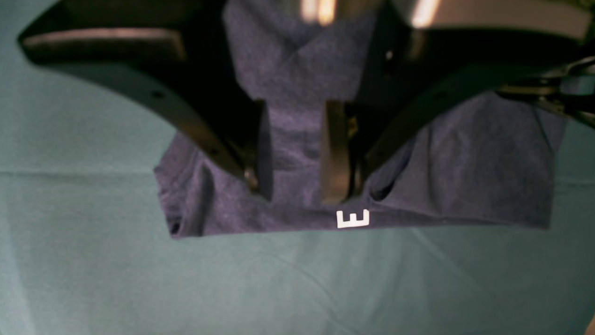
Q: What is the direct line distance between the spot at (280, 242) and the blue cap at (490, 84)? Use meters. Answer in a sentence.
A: The camera can't see the blue cap from here.
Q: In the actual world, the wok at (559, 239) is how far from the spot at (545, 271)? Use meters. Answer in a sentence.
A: I don't see any wok in this image.
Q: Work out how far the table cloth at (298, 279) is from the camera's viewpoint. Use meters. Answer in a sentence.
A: The table cloth at (298, 279) sits about 0.294 meters away.
